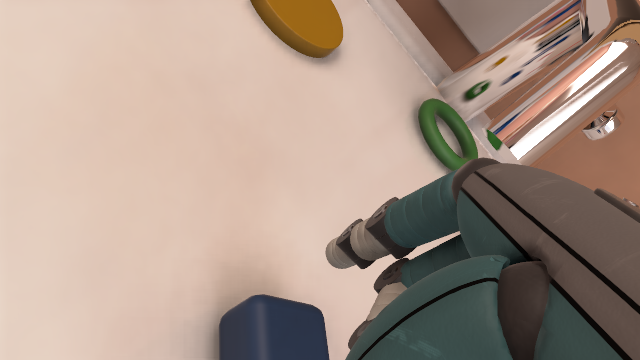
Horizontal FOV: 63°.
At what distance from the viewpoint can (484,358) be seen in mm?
72

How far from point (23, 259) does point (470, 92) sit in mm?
359

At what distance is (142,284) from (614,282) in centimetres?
14.8

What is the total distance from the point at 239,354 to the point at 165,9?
0.542 feet

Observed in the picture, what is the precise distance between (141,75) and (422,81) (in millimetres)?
258

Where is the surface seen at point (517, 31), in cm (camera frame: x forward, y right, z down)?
(40.4, 15.3, -11.5)

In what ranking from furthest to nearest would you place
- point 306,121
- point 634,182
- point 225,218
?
1. point 634,182
2. point 306,121
3. point 225,218

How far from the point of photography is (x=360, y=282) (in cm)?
25.2

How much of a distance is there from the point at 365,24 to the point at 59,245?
0.965ft

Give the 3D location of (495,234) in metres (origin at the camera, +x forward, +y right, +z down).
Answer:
(0.090, 0.030, 0.009)

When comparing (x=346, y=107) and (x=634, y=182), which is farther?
(x=634, y=182)

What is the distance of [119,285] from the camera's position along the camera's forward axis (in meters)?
0.17

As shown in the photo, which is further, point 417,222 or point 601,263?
point 417,222

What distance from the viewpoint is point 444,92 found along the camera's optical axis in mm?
442

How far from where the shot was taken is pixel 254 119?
254 millimetres

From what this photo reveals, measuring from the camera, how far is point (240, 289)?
7.92 inches

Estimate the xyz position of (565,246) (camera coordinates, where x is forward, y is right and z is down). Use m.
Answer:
(0.074, 0.035, 0.009)

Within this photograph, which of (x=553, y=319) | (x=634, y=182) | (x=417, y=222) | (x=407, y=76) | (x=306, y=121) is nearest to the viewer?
(x=553, y=319)

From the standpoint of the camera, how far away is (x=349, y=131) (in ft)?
1.01

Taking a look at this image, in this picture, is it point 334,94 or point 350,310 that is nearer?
point 350,310

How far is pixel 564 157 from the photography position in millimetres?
551

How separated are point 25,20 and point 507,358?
0.20 m

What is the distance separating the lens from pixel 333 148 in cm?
28.9
